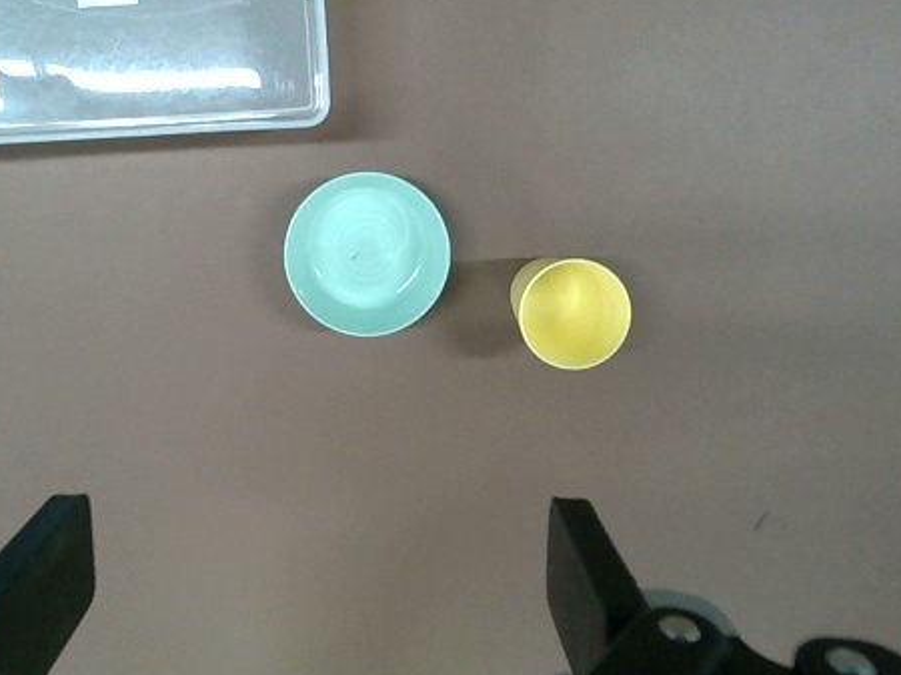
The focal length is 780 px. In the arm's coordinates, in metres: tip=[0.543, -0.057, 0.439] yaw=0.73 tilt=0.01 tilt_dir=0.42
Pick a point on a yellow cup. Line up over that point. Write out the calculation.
Yellow cup: at (569, 301)
Spot straight below the gripper: (350, 279)
Error right in the picture: about 0.165 m
Error up in the picture: about -0.016 m
Picture right, in the arm's axes = (cos(yaw), sin(yaw)) = (cos(0.73), sin(0.73)) = (0.745, 0.667)
Picture up, in the arm's axes = (-sin(yaw), cos(yaw)) = (-0.667, 0.745)
Move = error right * picture right + error up * picture up = 0.165 * (0.745, 0.667) + (-0.016) * (-0.667, 0.745) = (0.134, 0.098) m
Target = tip + move = (0.543, -0.057) + (0.134, 0.098) = (0.677, 0.041) m
Distance to move = sqrt(0.134^2 + 0.098^2) = 0.166 m
Lined up already (within 0.02 m)? 0.166 >= 0.02, so no
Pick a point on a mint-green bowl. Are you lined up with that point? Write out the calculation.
Mint-green bowl: at (369, 243)
Spot straight below the gripper: (350, 279)
Error right in the picture: about 0.015 m
Error up in the picture: about 0.028 m
Picture right, in the arm's axes = (cos(yaw), sin(yaw)) = (cos(0.73), sin(0.73)) = (0.745, 0.667)
Picture up, in the arm's axes = (-sin(yaw), cos(yaw)) = (-0.667, 0.745)
Move = error right * picture right + error up * picture up = 0.015 * (0.745, 0.667) + 0.028 * (-0.667, 0.745) = (-0.008, 0.031) m
Target = tip + move = (0.543, -0.057) + (-0.008, 0.031) = (0.535, -0.026) m
Distance to move = sqrt((-0.008)^2 + 0.031^2) = 0.032 m
Lined up (within 0.02 m)? 0.032 >= 0.02, so no
